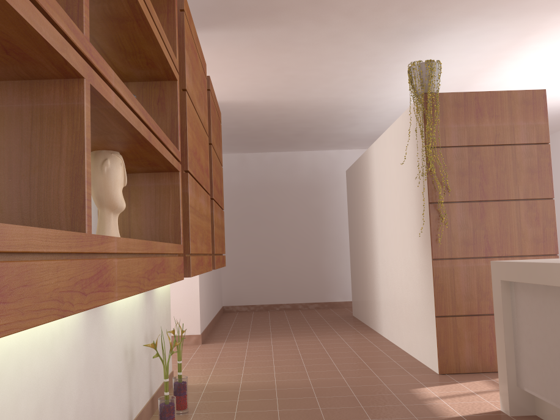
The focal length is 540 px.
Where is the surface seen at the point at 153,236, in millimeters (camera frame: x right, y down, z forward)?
(-458, 97, 1949)

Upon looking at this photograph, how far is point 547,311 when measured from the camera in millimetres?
2497

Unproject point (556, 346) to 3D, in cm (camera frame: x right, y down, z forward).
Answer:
(123, 61, 243)

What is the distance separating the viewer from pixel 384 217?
17.5 feet

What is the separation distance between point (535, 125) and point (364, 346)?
2.40 metres

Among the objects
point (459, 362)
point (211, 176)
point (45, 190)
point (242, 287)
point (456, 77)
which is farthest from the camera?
point (242, 287)

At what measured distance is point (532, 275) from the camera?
253 centimetres

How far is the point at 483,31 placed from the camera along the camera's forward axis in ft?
13.6

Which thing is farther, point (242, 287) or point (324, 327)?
point (242, 287)

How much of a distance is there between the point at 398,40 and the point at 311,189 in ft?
14.8

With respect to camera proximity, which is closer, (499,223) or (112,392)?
(112,392)

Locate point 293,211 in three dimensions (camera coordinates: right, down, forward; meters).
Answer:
(0.21, 0.02, 8.58)

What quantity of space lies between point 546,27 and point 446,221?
65.9 inches

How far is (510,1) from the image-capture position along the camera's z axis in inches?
143

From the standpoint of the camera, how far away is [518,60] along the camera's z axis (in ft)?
15.8

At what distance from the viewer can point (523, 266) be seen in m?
2.62

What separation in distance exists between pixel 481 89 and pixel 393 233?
192cm

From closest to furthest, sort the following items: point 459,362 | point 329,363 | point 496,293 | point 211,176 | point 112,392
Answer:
point 112,392
point 496,293
point 211,176
point 459,362
point 329,363

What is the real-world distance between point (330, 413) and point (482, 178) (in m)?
2.01

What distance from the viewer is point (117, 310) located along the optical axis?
2.41 m

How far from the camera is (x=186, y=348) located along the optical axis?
5248 millimetres

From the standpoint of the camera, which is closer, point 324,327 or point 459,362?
point 459,362

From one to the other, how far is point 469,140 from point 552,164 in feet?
16.3
